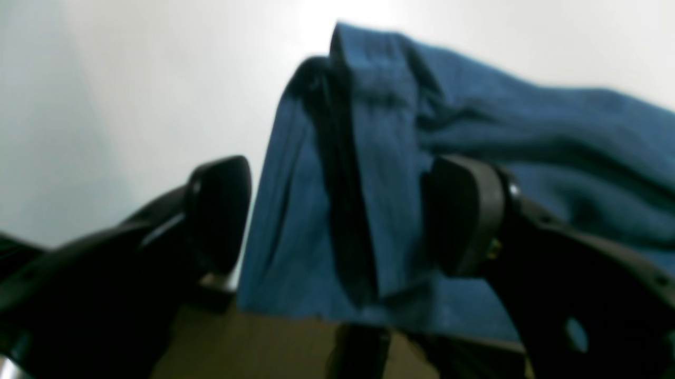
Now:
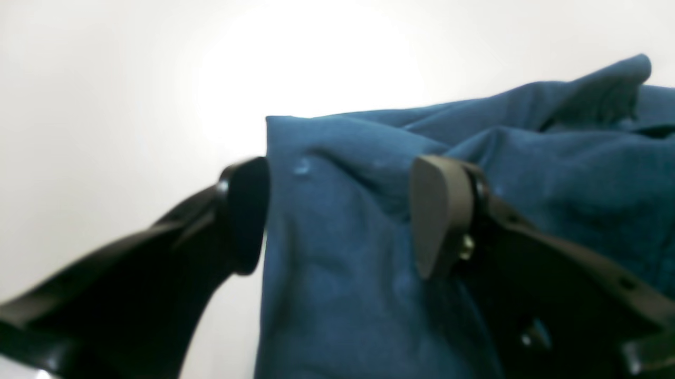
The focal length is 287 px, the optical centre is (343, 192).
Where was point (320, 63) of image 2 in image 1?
out of view
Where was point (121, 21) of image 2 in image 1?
out of view
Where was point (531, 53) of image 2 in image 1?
out of view
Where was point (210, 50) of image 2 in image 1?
out of view
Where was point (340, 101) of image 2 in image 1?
[664, 14]
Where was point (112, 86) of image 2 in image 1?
out of view
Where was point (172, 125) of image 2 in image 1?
out of view
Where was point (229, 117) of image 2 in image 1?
out of view
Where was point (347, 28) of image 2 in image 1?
out of view
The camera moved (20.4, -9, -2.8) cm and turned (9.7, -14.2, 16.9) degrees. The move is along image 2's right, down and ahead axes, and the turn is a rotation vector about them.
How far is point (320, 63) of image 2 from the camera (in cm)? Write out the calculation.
In image 1: out of view, so can't triangulate
Depth ≈ 18.0 cm
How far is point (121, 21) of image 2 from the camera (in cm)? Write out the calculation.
In image 1: out of view, so can't triangulate
Depth ≈ 19.6 cm
